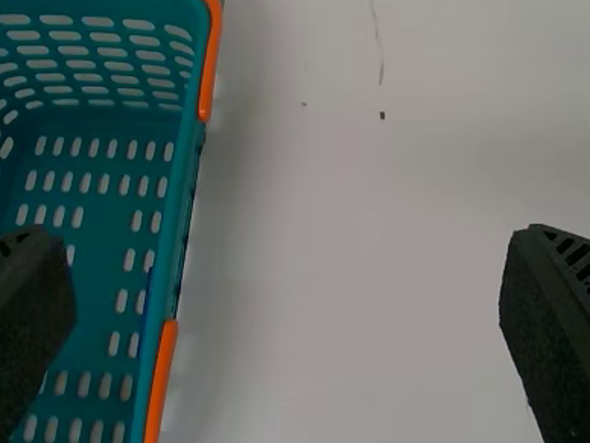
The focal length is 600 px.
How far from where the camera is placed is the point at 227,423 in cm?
37.1

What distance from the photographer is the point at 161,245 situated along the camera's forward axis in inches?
13.49

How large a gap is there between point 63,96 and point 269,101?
0.241 metres

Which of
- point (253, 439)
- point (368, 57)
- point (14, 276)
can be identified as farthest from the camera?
point (368, 57)

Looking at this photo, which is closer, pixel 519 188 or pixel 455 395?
pixel 455 395

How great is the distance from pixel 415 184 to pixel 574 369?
338mm

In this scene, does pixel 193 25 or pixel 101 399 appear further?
pixel 101 399

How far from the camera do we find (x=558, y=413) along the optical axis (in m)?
0.088

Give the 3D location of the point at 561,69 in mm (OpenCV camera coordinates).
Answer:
(206, -117, 439)

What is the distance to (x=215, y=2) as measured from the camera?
402 millimetres

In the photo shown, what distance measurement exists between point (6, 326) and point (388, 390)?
30.9 cm

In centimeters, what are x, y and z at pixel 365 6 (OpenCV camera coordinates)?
(5.7, -17.2, 46.5)

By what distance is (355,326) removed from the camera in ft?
1.263

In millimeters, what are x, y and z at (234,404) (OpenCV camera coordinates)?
(-36, 112, 374)

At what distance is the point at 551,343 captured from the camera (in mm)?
91

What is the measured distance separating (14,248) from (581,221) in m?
0.385

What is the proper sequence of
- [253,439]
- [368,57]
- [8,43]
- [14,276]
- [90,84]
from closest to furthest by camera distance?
[14,276] < [253,439] < [368,57] < [8,43] < [90,84]

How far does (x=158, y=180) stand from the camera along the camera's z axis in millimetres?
577

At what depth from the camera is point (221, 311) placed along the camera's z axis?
0.393 metres

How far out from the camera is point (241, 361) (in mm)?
382

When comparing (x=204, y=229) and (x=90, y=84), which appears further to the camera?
(x=90, y=84)

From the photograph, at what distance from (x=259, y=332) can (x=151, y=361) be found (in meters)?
0.087

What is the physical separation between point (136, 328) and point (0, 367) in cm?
45.5
